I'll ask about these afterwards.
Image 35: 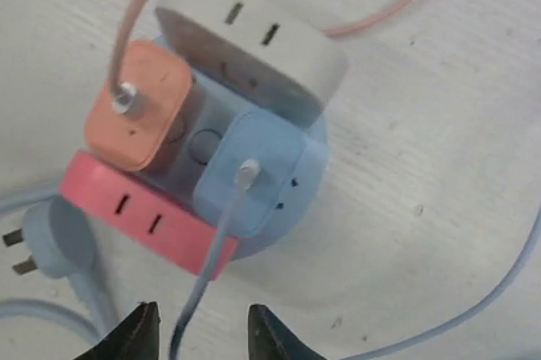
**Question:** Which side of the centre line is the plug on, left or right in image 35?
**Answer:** left

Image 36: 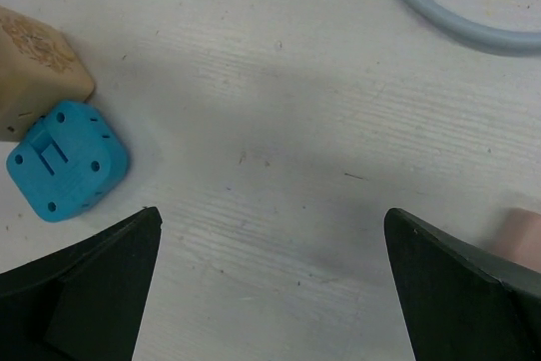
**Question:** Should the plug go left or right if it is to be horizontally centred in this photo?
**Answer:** right

